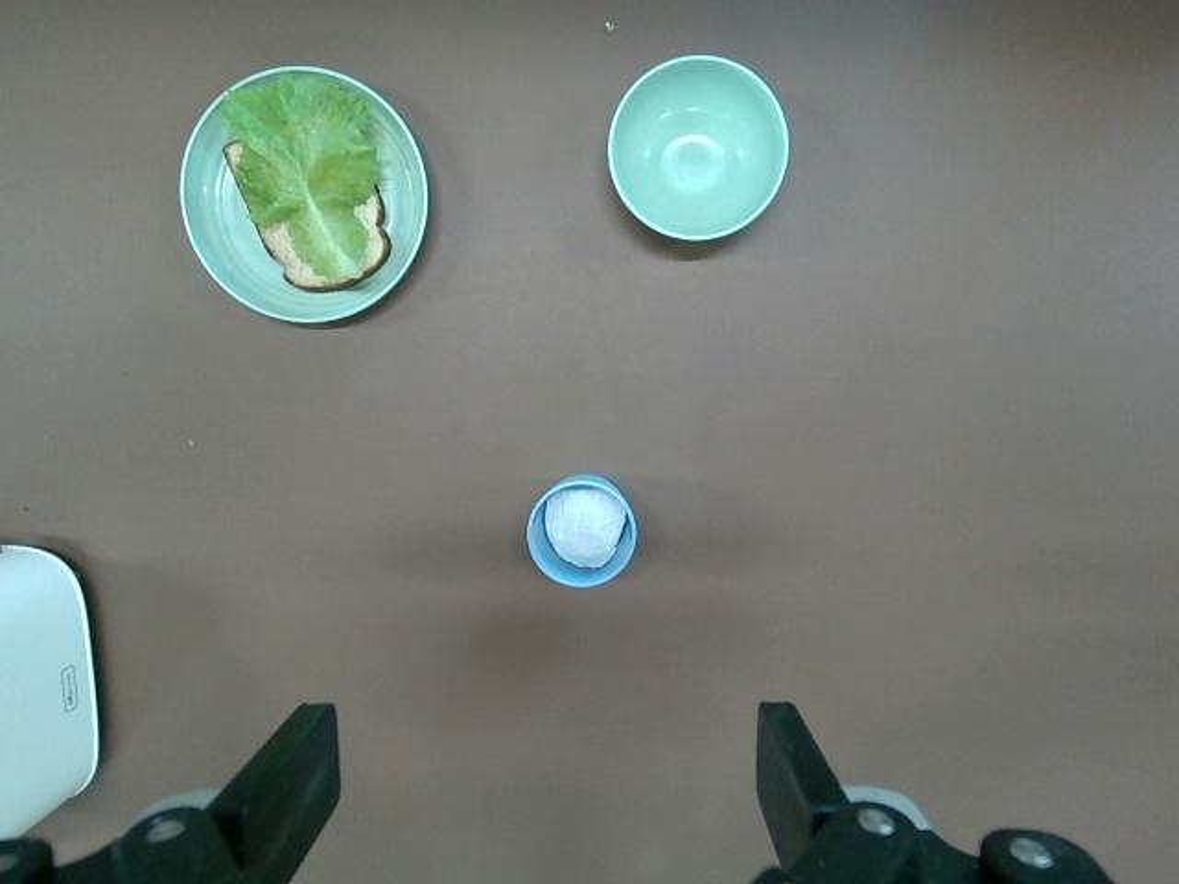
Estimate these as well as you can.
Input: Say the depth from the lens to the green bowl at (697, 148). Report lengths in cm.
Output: 57 cm
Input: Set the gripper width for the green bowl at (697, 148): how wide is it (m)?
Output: 0.13 m
